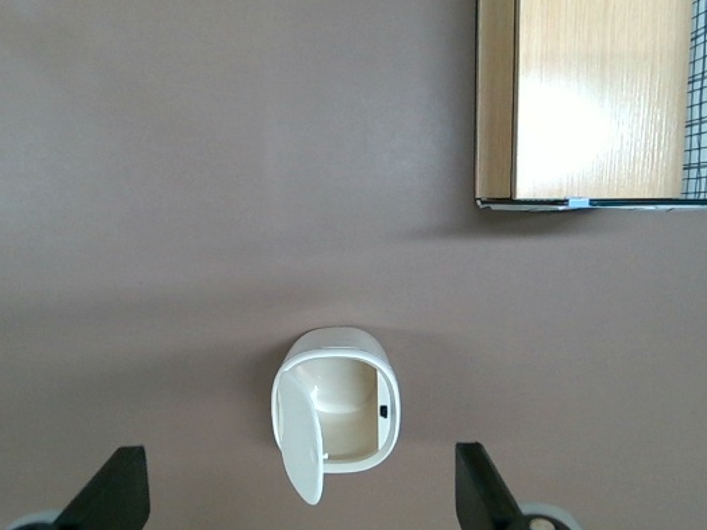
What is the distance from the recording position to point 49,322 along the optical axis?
2.165 feet

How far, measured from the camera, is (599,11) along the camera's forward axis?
0.473 metres

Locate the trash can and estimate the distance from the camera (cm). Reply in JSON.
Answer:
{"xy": [336, 410], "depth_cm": 66.4}

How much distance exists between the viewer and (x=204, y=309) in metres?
0.660

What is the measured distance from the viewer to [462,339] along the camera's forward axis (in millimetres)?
669

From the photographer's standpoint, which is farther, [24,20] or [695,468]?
[695,468]

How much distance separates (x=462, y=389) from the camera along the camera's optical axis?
0.677 meters

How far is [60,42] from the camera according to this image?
24.39 inches

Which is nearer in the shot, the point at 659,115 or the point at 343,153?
the point at 659,115

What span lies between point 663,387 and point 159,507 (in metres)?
0.683

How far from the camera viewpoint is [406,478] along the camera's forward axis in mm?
690

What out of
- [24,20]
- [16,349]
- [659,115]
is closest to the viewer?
[659,115]

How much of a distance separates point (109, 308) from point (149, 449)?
7.72 inches

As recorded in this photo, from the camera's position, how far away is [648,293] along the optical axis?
0.665 m

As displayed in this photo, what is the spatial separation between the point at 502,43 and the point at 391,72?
13.1 centimetres

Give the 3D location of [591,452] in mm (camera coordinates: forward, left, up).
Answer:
(689, -313, -247)

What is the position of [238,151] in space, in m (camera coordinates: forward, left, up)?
(0.638, 0.143, 0.140)

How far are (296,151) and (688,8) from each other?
1.376 ft
